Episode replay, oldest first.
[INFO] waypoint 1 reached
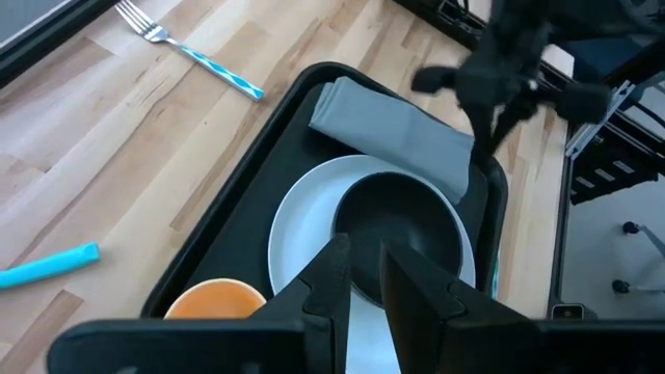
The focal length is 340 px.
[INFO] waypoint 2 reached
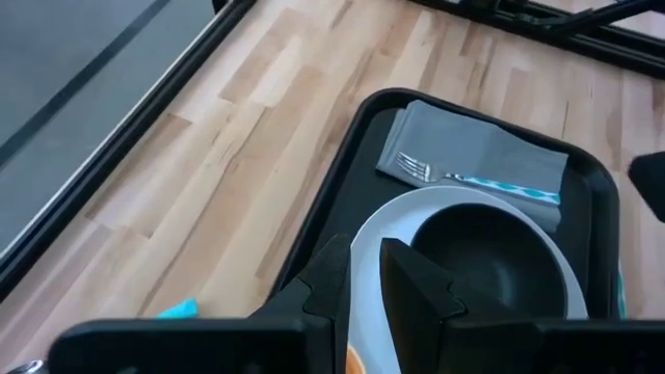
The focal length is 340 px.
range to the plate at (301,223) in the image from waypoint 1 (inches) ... 16.1
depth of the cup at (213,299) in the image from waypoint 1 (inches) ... 11.0
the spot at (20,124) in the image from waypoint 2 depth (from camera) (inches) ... 61.9
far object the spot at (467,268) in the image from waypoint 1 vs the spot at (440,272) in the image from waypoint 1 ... spot at (467,268) in the image from waypoint 1
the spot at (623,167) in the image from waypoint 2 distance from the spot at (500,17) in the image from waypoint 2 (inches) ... 12.6
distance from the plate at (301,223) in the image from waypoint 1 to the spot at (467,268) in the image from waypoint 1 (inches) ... 9.0
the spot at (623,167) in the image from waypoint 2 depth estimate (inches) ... 19.0
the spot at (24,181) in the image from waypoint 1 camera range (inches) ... 13.3
